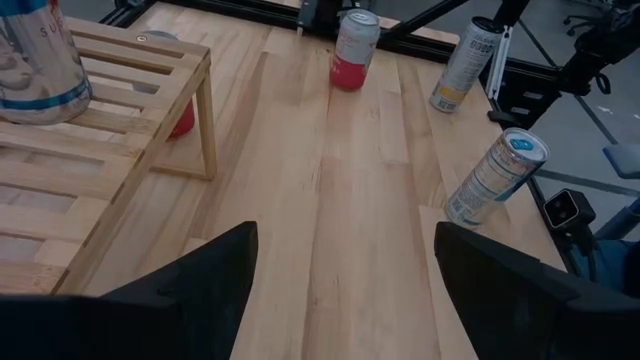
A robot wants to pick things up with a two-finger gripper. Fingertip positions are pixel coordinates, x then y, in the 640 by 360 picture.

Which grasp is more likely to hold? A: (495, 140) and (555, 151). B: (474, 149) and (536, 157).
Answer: B

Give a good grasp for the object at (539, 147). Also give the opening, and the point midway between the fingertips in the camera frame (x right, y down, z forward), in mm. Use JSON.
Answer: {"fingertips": [[481, 143], [540, 182]], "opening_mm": 75, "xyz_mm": [215, -24, 368]}

